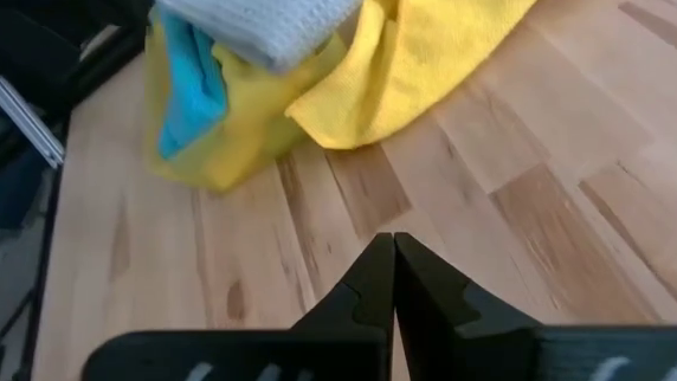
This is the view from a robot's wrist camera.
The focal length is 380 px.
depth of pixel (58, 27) 58.2 cm, roughly.
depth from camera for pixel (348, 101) 28.3 cm, roughly.
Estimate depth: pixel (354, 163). I'd estimate 29.7 cm.
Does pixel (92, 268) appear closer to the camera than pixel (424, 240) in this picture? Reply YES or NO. NO
